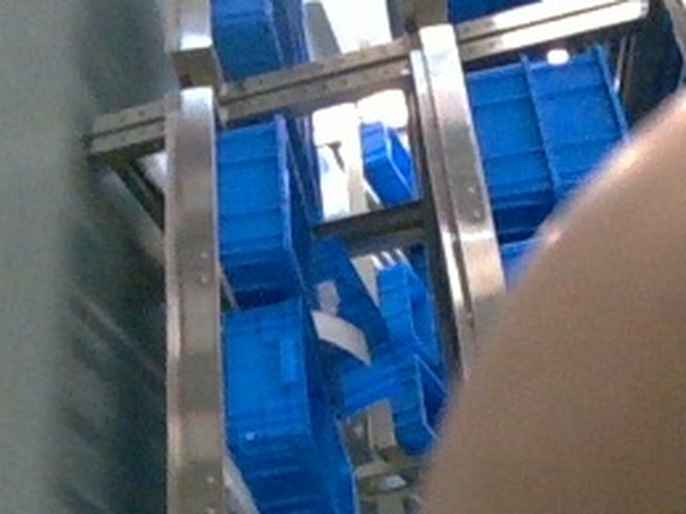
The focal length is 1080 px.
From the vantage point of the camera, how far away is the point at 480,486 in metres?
0.062

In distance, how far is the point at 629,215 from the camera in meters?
0.061

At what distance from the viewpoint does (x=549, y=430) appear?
5.8 cm

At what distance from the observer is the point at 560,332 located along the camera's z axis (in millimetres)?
61

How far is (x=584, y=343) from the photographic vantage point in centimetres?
5.9

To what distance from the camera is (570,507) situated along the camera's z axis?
5.5 cm

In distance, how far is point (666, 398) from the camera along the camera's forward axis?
0.174 feet
